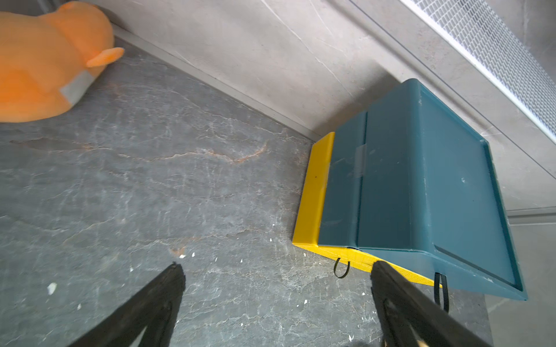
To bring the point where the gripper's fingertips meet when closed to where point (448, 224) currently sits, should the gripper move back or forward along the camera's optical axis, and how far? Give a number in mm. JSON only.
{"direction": "forward", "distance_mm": 101}

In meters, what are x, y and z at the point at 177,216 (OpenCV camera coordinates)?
(-0.146, 0.070, 0.286)

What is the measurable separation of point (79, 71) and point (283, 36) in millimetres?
271

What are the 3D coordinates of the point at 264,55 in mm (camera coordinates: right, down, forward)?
(-22, -180, 337)

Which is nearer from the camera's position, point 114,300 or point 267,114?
point 114,300

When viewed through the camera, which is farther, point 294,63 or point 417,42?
point 294,63

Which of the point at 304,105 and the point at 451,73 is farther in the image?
the point at 304,105

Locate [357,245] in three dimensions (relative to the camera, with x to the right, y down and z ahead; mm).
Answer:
(93, 87, 226)

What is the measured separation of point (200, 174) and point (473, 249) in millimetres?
357

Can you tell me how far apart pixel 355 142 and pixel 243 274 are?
0.26 meters

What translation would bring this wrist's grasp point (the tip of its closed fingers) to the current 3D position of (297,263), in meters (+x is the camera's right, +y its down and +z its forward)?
(0.037, 0.113, 0.253)

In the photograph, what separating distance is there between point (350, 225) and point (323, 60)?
25.0cm

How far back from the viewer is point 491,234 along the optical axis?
9.01 inches

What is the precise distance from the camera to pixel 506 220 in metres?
0.25

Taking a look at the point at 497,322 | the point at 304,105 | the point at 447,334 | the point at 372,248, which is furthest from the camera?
the point at 497,322

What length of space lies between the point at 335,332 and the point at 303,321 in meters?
0.07

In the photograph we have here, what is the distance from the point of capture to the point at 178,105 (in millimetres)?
334

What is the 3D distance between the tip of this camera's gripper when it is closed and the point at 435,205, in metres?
0.19

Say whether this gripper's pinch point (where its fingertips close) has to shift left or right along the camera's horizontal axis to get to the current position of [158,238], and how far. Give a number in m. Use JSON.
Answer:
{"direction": "left", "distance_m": 0.164}

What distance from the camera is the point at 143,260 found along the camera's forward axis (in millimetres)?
255

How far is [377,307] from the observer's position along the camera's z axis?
92 mm

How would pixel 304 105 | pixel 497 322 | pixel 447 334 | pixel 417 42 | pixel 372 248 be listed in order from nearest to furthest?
pixel 447 334 → pixel 372 248 → pixel 417 42 → pixel 304 105 → pixel 497 322

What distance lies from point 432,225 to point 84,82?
0.42 metres

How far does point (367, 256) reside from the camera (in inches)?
9.23

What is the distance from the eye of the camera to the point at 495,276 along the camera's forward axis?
0.680 feet

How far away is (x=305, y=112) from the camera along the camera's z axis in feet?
1.44

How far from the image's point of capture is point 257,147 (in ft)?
1.24
